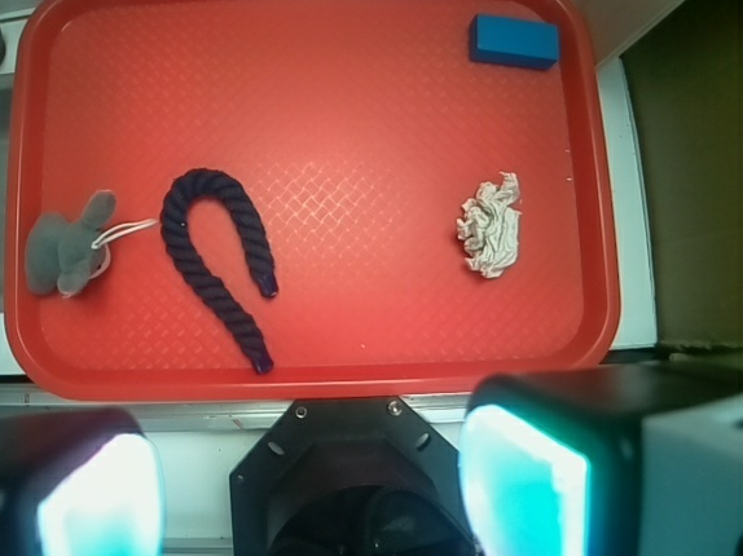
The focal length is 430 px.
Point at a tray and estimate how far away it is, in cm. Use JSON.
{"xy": [307, 370], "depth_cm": 27.9}
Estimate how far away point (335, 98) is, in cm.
29.2
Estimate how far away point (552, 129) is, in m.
0.29
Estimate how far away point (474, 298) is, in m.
0.28
